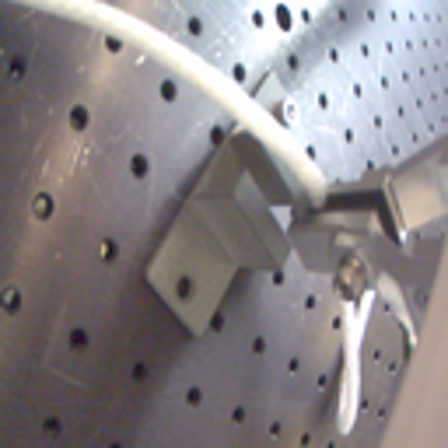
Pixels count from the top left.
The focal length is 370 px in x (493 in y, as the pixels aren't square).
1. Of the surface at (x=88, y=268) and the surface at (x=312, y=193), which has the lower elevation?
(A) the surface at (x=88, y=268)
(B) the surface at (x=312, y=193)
A
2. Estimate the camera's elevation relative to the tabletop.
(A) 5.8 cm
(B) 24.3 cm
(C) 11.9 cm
C
